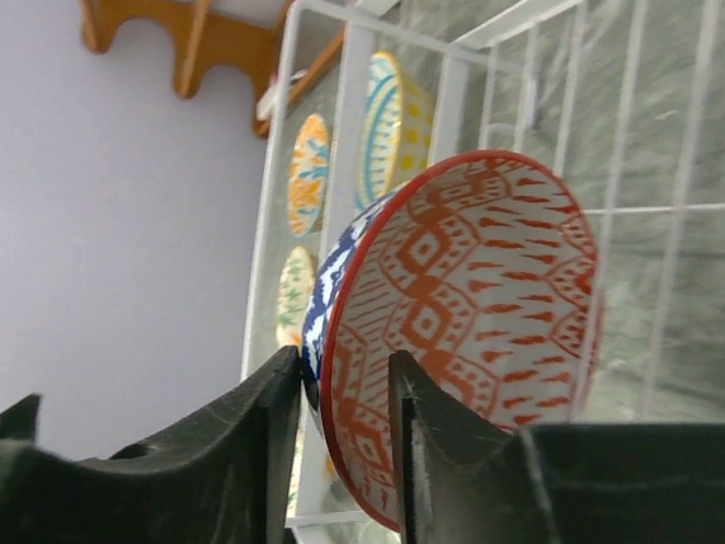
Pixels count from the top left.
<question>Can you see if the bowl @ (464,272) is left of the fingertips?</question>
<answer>No.</answer>
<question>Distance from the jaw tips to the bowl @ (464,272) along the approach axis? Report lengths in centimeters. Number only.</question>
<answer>3.8</answer>
